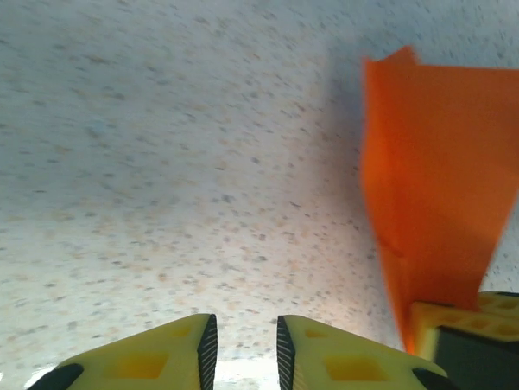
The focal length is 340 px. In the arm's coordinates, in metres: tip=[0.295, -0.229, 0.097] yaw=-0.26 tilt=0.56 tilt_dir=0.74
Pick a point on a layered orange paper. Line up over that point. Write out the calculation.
Layered orange paper: pixel (441, 151)
Spot straight below the gripper: (194, 271)
Gap right in the picture ≈ 0.112 m
Gap up in the picture ≈ 0.061 m
Picture right, in the arm's axes = (cos(yaw), sin(yaw)) = (cos(-0.26), sin(-0.26)) = (0.966, -0.257)
Picture up, in the arm's axes = (-sin(yaw), cos(yaw)) = (0.257, 0.966)
Move = gap right × picture right + gap up × picture up = 0.112 × (0.966, -0.257) + 0.061 × (0.257, 0.966) = (0.124, 0.030) m
Goal = tip + move = (0.295, -0.229) + (0.124, 0.030) = (0.419, -0.199) m
Distance to move = √(0.124² + 0.030²) = 0.128 m
Already lined up (within 0.02 m)? 0.128 ≥ 0.02, so no
